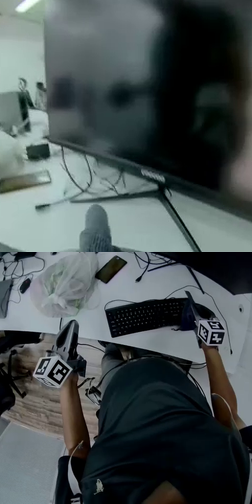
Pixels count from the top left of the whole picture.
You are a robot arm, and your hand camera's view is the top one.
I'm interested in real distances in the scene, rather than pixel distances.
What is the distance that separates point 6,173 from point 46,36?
39.5cm

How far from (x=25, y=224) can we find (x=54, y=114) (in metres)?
0.27

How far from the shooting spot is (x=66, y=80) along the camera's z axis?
1.115 feet

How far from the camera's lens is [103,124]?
0.31 metres

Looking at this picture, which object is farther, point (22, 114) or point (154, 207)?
point (22, 114)

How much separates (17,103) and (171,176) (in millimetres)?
808

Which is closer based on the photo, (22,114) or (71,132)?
(71,132)

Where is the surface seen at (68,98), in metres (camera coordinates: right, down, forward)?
(-0.126, -0.064, 0.345)

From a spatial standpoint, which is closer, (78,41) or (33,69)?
(78,41)

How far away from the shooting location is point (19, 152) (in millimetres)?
430

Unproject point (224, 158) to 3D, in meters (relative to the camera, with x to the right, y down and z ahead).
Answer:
(0.140, 0.039, 0.208)

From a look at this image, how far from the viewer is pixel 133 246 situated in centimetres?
22.1

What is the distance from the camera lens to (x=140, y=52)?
25.0 cm

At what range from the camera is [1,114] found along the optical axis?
0.85m

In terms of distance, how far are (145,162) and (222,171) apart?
0.12m

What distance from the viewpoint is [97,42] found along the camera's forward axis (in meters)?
0.28

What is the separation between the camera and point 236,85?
19.1 cm

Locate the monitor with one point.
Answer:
(218, 78)
